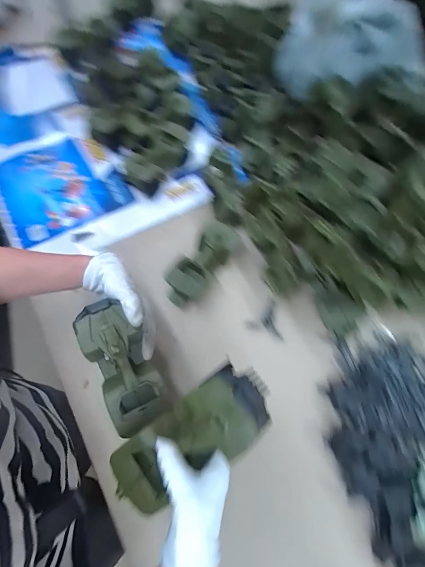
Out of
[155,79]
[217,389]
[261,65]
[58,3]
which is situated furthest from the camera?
[58,3]

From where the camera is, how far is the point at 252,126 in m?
0.694

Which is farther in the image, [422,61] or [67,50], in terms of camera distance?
[67,50]

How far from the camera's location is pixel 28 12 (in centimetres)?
90.7

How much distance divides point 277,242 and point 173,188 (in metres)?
0.286

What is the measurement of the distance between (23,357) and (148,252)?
347mm

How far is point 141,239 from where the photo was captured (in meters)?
0.652

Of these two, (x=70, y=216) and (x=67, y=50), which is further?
(x=67, y=50)

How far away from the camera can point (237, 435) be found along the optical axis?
0.944 ft

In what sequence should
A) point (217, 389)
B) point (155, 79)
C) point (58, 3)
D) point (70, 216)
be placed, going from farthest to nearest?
point (58, 3) → point (155, 79) → point (70, 216) → point (217, 389)

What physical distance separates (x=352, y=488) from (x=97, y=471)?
40.7 cm

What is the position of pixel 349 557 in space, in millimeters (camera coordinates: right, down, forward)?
(214, 426, 440)

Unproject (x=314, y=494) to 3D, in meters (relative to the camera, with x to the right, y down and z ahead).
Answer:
(0.179, 0.371, 0.501)

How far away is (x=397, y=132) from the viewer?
1.782ft

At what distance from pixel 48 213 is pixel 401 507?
32.76 inches

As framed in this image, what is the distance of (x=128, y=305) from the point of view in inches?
15.39

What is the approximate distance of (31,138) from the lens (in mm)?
745

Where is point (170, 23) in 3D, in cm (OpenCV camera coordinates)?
(-12.0, -75.1, 88.7)

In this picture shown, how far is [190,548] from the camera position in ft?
0.882

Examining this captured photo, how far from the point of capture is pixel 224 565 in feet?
1.565

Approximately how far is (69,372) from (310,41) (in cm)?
86.1

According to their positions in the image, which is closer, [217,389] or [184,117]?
[217,389]

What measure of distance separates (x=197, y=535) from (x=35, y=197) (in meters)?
0.698
